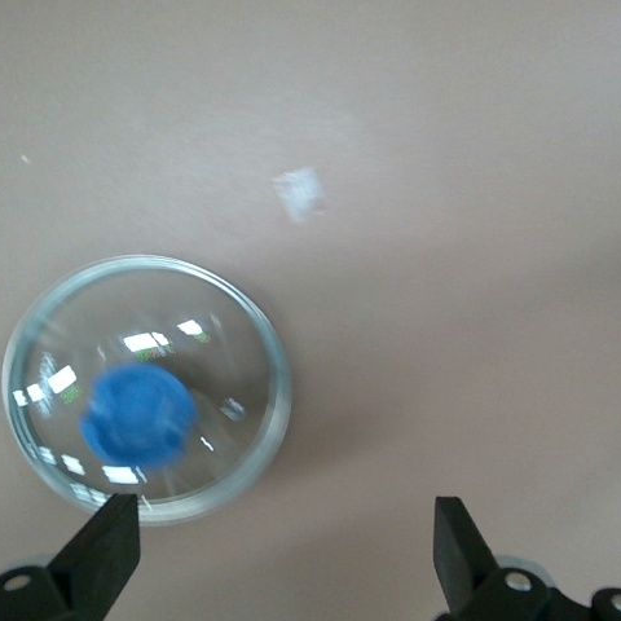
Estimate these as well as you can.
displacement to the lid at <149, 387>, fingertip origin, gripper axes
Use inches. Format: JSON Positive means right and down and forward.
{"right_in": -3.7, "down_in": -0.3, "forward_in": 5.4}
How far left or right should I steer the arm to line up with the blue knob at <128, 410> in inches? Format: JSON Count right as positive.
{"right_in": -4.1}
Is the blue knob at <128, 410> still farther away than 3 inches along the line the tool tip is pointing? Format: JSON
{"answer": true}
